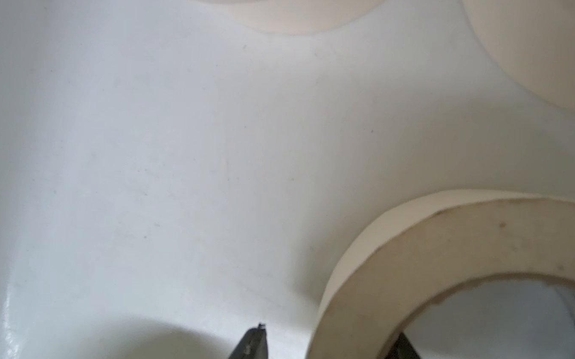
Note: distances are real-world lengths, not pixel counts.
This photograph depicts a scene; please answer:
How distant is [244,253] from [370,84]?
0.266ft

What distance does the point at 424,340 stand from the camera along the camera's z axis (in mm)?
106

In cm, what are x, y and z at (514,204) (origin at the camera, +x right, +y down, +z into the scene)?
(5.8, 0.6, 6.7)

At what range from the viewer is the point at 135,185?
0.433 feet

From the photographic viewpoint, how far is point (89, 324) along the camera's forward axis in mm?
139

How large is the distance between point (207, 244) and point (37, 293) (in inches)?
3.28

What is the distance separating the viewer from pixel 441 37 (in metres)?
0.10

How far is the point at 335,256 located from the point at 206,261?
54 mm

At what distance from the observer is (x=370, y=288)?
2.98 inches

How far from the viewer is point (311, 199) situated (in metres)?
0.12

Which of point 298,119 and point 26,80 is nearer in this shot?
point 298,119

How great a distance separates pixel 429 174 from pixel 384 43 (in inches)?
1.96

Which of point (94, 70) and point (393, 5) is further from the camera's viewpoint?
point (94, 70)

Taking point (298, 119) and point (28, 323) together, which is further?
point (28, 323)

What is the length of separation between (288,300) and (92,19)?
139mm

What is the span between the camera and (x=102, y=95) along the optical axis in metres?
0.13

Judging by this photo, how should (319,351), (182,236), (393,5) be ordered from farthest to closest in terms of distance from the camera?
(182,236)
(393,5)
(319,351)

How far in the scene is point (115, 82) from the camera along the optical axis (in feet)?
0.43

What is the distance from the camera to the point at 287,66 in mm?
115

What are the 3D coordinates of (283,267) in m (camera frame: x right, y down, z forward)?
(-0.001, 0.033, 0.119)

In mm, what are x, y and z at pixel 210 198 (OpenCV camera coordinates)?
(-31, 7, 125)

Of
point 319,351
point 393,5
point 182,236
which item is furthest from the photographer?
point 182,236

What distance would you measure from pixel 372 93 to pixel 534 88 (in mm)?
56
